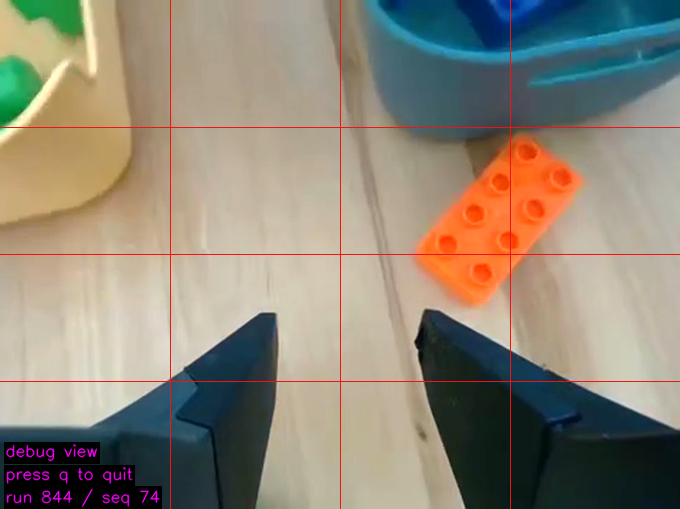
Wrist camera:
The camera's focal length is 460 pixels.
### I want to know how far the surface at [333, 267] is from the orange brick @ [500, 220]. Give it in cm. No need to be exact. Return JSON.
{"answer_cm": 7}

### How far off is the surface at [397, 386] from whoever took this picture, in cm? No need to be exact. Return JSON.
{"answer_cm": 19}

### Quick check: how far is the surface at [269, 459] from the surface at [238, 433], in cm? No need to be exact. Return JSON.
{"answer_cm": 12}

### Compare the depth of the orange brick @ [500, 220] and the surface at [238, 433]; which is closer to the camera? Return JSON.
{"answer": "surface at [238, 433]"}

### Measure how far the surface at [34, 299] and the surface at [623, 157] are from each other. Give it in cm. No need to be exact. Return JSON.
{"answer_cm": 26}

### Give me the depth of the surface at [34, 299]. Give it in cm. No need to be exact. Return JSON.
{"answer_cm": 19}

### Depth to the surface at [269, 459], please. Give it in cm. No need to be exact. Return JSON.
{"answer_cm": 18}

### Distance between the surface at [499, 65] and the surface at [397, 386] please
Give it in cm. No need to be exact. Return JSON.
{"answer_cm": 12}

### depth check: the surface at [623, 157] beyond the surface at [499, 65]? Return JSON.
{"answer": true}

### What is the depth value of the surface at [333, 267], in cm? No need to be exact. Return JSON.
{"answer_cm": 19}

